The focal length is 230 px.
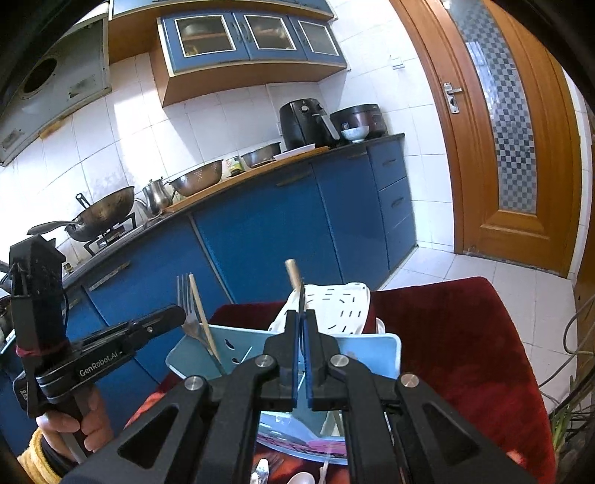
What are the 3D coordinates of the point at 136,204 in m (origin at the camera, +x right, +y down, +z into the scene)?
(-0.747, -0.250, 0.842)

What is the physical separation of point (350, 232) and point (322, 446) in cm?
93.0

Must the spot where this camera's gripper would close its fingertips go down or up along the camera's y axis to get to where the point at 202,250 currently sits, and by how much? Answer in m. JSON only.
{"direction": "up", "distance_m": 0.060}

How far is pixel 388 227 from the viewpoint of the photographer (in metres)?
1.193

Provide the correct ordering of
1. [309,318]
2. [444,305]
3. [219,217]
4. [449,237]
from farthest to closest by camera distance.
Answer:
[449,237]
[219,217]
[444,305]
[309,318]

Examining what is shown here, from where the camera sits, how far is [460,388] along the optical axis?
177mm

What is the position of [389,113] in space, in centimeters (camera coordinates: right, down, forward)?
(55.9, -89.4, 111.8)

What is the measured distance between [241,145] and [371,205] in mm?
755

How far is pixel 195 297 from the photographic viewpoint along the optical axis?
198 millimetres

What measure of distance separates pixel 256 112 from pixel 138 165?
0.715 meters

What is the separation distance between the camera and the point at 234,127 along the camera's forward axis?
106.0 cm

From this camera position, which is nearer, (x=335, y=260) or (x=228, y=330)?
(x=228, y=330)

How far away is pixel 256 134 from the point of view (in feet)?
3.754

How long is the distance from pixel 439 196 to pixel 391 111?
0.599 meters

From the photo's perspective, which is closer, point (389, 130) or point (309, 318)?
point (309, 318)

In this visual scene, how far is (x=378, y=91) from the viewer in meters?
1.070

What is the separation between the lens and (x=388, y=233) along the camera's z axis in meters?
1.200

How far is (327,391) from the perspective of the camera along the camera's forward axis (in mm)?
68

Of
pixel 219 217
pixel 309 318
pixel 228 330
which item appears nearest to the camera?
pixel 309 318

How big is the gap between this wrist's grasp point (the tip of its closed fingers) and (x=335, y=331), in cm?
10.9

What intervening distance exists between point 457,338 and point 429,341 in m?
0.041

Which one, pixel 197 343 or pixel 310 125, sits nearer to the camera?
pixel 197 343

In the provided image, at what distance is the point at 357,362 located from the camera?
0.076 m

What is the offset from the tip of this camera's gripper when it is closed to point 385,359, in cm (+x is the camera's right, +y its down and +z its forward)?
(5.6, 3.0, 0.4)

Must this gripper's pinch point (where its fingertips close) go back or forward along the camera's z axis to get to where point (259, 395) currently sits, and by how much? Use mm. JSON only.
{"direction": "back", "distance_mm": 63}

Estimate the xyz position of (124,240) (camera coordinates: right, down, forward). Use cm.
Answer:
(-45.3, -4.8, 46.9)

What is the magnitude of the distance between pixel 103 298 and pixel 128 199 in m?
0.359
